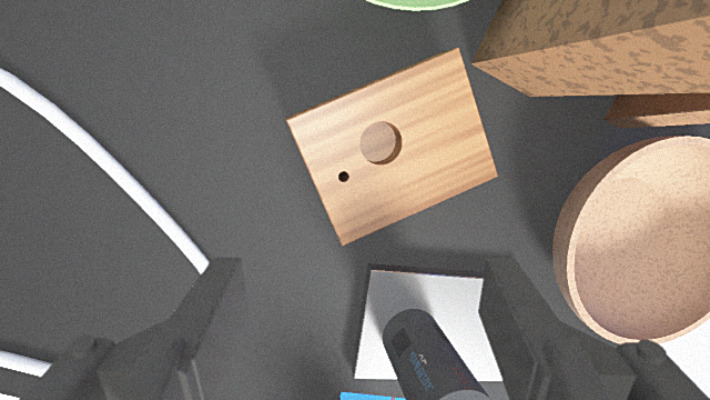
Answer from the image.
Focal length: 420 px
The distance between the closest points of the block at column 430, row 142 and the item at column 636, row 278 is 4.2 centimetres.
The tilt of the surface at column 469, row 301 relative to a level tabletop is 0 deg.
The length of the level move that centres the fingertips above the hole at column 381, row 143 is 3.8 centimetres.
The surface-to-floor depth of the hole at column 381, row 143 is 1.2 centimetres.
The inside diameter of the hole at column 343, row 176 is 0.5 centimetres.
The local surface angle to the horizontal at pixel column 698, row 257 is 51 deg.
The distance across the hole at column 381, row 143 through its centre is 1.9 centimetres.
